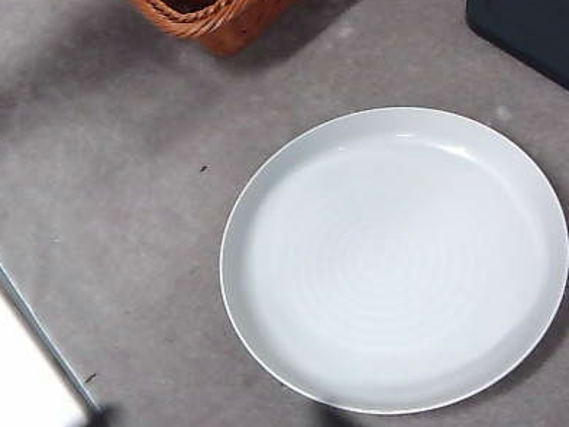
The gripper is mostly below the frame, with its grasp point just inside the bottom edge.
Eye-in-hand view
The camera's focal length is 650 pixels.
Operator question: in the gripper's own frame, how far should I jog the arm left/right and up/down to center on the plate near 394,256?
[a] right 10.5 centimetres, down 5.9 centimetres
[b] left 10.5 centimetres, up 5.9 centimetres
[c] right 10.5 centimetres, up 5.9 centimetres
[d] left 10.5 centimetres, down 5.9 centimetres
a
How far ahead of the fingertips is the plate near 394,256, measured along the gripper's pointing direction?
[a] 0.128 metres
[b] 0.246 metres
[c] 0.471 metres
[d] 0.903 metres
b
